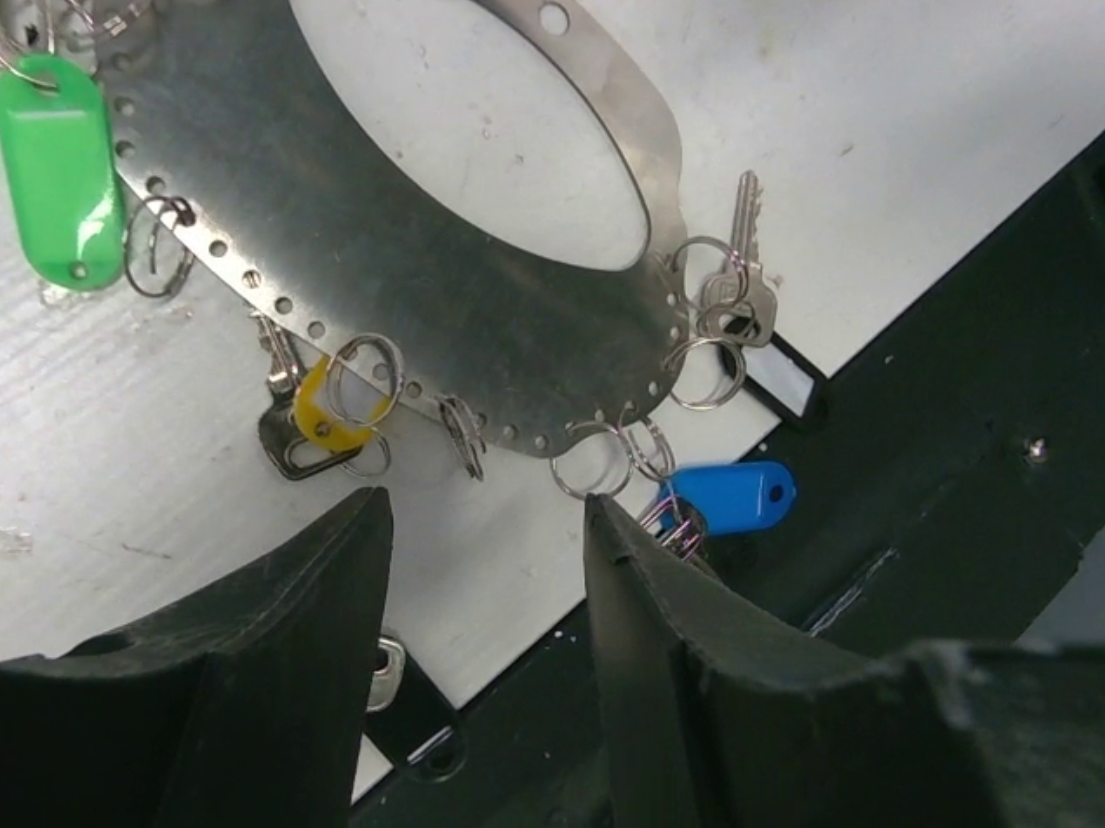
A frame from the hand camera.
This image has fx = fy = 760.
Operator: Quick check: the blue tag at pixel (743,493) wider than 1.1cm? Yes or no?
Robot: yes
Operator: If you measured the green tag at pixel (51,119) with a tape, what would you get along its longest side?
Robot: about 5.0cm
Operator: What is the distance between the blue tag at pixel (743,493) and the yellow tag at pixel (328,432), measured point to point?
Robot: about 12.6cm
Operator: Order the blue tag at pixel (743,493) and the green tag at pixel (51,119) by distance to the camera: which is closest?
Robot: the green tag
